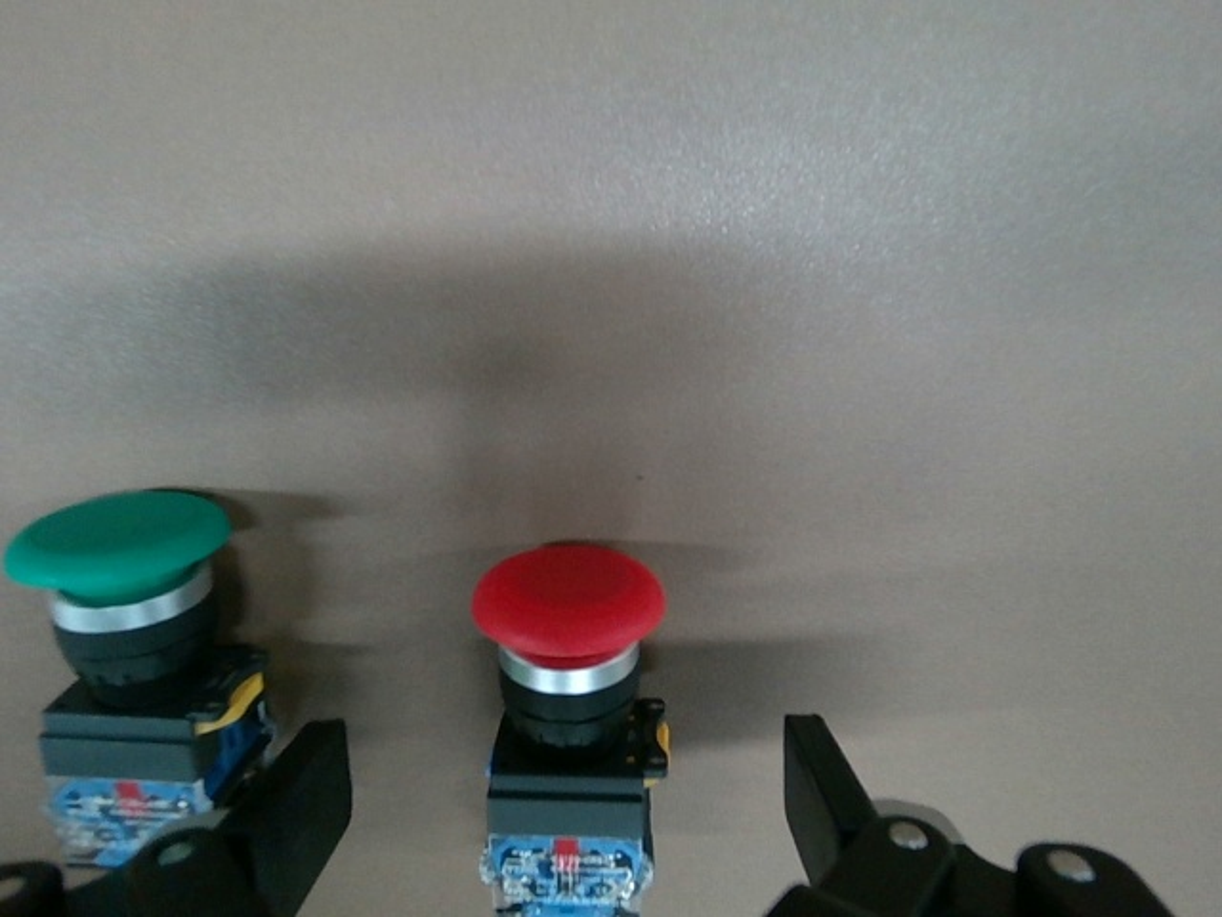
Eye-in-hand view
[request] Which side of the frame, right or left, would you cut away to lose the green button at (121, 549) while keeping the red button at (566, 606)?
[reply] left
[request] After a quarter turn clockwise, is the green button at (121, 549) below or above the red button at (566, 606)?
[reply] above
